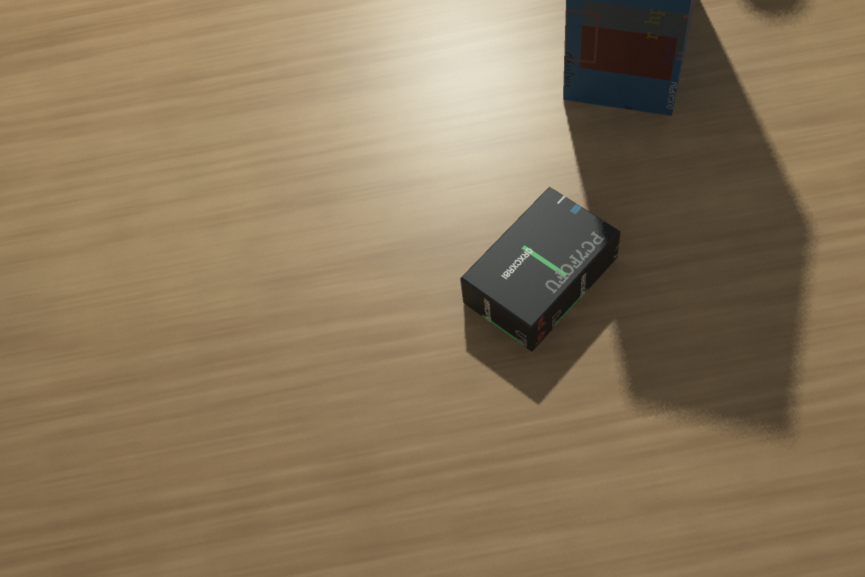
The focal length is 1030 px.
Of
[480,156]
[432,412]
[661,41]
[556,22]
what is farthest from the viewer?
[556,22]

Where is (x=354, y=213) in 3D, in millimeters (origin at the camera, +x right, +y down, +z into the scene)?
(-44, -42, 577)

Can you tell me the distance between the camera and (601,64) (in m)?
0.57

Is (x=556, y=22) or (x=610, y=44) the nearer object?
(x=610, y=44)

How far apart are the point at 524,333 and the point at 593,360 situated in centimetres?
3.8

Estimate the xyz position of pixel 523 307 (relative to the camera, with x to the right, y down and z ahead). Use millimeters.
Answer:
(45, 9, 506)

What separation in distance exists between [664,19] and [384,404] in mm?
243

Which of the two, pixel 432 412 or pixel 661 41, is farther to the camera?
pixel 661 41

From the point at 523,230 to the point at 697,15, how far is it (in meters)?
0.20

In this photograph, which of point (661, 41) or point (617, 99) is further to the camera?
point (617, 99)

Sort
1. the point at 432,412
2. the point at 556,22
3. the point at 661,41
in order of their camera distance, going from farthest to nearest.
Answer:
the point at 556,22, the point at 661,41, the point at 432,412

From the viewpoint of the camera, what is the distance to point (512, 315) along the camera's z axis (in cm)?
50.7

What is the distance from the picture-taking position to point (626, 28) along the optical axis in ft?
1.78

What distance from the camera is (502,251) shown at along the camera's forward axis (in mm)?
524

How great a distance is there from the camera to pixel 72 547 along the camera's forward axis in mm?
492

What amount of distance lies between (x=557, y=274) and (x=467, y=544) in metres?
0.14

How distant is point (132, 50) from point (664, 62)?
0.33 meters

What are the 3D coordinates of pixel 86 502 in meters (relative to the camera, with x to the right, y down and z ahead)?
(-0.168, 0.104, 0.503)

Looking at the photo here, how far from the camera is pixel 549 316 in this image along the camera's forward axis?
1.680 ft

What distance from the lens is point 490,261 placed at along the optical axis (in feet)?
1.71

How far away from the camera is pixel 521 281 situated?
0.51 m

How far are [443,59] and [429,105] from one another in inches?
1.45

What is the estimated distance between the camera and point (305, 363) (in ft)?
1.74
